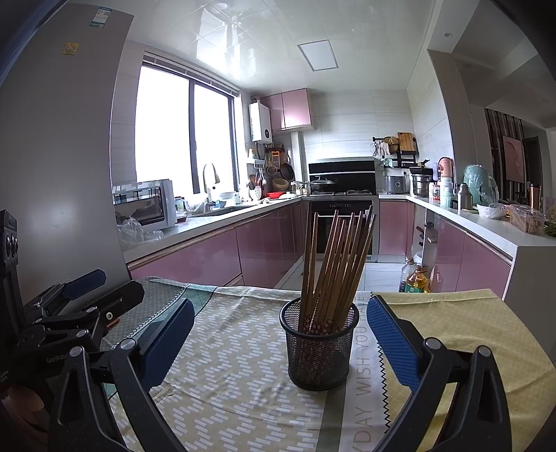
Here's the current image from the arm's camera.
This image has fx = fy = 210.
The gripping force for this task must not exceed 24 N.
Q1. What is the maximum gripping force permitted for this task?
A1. 24 N

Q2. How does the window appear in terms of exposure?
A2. Overexposed and almost entirely white.

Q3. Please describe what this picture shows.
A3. A black two-fingered gripper faces a dark mesh holder of thin brown sticks on a cloth-covered table, with a kitchen of pinkish-purple cabinets in the background.

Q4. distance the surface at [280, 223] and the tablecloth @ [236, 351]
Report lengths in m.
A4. Roughly 1.70 m.

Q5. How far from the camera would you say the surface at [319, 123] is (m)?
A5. Roughly 2.61 m.

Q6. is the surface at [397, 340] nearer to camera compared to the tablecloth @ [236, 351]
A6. Yes.

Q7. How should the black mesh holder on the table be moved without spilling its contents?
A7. Keep it upright and steady.

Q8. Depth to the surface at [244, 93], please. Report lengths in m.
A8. Roughly 2.21 m.

